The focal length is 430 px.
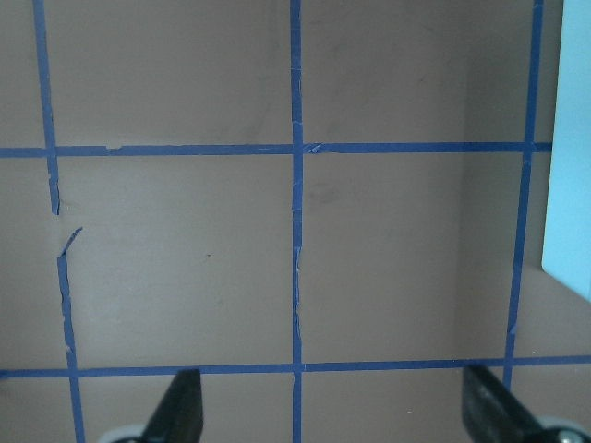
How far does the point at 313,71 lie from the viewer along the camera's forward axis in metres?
0.42

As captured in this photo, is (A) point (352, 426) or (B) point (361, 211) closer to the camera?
(B) point (361, 211)

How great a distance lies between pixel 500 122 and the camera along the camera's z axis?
1.430 ft

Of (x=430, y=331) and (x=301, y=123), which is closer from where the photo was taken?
(x=301, y=123)

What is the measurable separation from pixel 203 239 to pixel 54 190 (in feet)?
0.52

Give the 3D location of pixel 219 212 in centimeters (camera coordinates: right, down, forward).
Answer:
(-8.1, -0.9, 44.4)

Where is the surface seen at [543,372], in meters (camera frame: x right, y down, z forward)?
(0.282, 0.173, 0.490)

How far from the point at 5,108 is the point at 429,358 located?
1.684 ft

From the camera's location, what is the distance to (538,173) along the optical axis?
1.467 ft

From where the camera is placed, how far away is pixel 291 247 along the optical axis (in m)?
0.45

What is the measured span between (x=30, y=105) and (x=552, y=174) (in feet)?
1.73

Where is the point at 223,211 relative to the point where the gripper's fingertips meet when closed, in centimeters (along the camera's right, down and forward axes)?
(-8.9, -6.8, 28.4)

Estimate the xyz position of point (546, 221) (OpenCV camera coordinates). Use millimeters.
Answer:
(263, -1, 453)

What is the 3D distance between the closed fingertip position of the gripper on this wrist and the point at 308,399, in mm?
356

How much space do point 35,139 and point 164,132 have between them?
128 mm

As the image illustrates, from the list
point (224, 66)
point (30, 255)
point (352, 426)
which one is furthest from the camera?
point (352, 426)

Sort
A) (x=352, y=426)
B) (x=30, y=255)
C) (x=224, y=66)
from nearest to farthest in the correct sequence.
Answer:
(x=224, y=66)
(x=30, y=255)
(x=352, y=426)

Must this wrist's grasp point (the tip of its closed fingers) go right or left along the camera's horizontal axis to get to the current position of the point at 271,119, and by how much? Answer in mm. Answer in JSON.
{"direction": "left", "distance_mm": 38}

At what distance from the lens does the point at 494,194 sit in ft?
1.48

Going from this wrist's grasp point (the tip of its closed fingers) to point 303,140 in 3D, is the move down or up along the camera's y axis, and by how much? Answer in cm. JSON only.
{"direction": "up", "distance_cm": 13.9}

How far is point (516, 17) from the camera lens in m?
0.42

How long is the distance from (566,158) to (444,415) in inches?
12.24

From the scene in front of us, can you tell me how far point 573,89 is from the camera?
0.40 m

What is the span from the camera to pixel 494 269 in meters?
0.47

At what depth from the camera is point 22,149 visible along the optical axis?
16.77 inches

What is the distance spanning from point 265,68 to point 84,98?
0.18m
